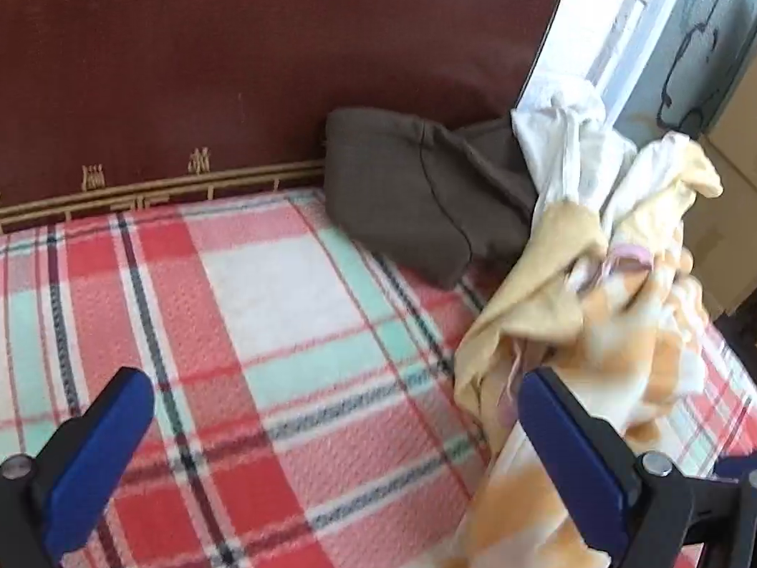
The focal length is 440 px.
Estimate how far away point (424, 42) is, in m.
0.305
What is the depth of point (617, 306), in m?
0.241
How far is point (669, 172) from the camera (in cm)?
28.7
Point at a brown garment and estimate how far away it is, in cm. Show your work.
Pixel: (409, 200)
Edges: (324, 193), (533, 206)
Apparent span = √((533 - 324)² + (206 - 193)²) = 209 px
Physical span ≈ 15.6 cm
Depth = focal length · physical span / apparent span = 440 · 15.6 / 209 = 32.8 cm
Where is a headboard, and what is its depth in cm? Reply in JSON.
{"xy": [137, 36], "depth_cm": 21.5}
